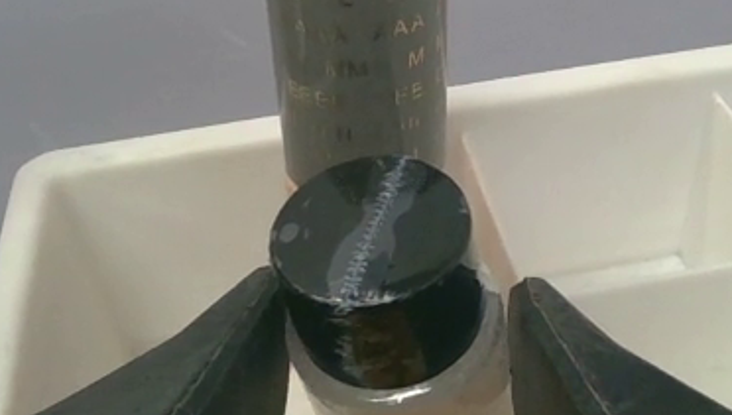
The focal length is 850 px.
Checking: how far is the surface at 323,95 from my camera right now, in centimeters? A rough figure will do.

Around 14 cm.

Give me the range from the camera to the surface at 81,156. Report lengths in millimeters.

Depth: 187 mm.

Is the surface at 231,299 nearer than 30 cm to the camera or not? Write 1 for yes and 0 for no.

1

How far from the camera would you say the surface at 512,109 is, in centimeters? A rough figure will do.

I'd say 19 cm.

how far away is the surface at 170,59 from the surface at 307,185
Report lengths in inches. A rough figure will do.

About 13 in, straight-line.

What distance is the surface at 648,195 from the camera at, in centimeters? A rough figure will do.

Maybe 21 cm.

